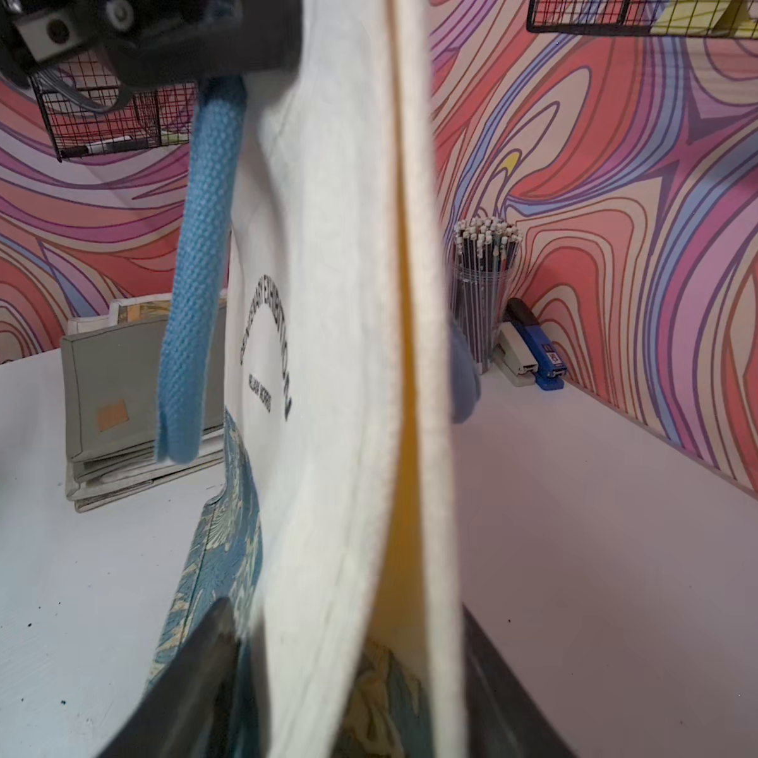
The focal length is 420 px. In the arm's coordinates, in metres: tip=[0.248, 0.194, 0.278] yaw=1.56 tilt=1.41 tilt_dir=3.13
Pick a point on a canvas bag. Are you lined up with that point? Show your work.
Canvas bag: at (337, 617)
Where the gripper would land if lowered straight down: (343, 620)
Error right in the image ~ -0.003 m
Error up in the image ~ -0.013 m
Image right, in the arm's axes = (cos(yaw), sin(yaw)) = (cos(1.56), sin(1.56)) = (0.011, 1.000)
Image up, in the arm's axes = (-sin(yaw), cos(yaw)) = (-1.000, 0.011)
Move = error right * image right + error up * image up = -0.003 * (0.011, 1.000) + (-0.013) * (-1.000, 0.011) = (0.013, -0.003) m
Target = tip + move = (0.248, 0.194) + (0.013, -0.003) = (0.261, 0.191) m
Length of the move = sqrt(0.013**2 + (-0.003)**2) = 0.013 m
Lined up (within 0.02 m)? 0.013 < 0.02, so yes
